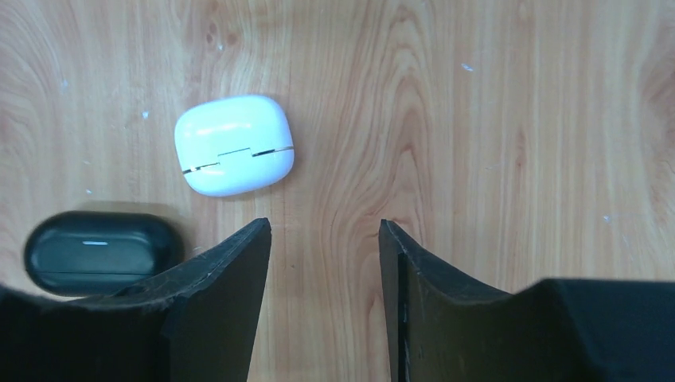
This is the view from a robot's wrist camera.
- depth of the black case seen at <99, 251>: 5.9 inches.
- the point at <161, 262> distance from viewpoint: 6.1 inches.
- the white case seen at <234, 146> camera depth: 6.1 inches.
